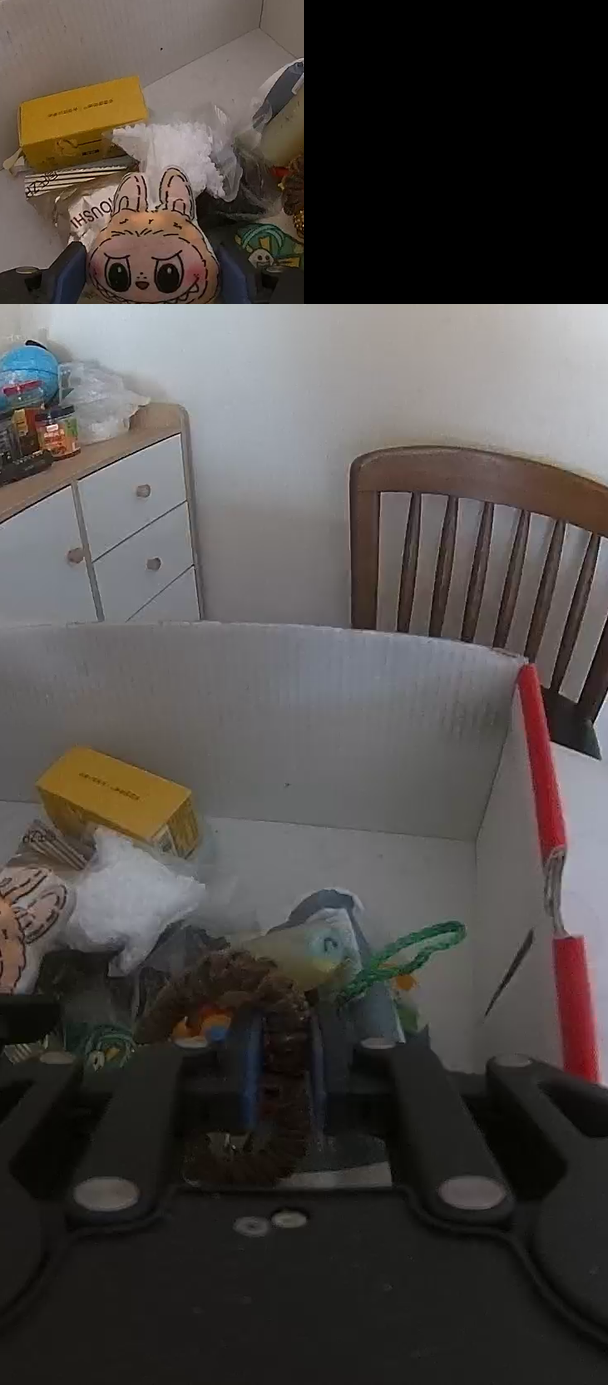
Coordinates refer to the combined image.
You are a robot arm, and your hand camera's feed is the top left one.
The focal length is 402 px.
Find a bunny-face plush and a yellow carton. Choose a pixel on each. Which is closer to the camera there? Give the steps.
Bunny-face plush: at (151, 261), depth ≈ 13.4 cm
Yellow carton: at (82, 122), depth ≈ 20.6 cm
Comparison: 13.4 < 20.6
Closer to the camera: bunny-face plush
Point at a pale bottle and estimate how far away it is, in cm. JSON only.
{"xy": [303, 111], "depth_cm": 18.0}
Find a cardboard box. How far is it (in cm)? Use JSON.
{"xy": [103, 12], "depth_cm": 21.3}
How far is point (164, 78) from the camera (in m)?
0.280
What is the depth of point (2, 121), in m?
0.222
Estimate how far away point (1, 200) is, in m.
0.239
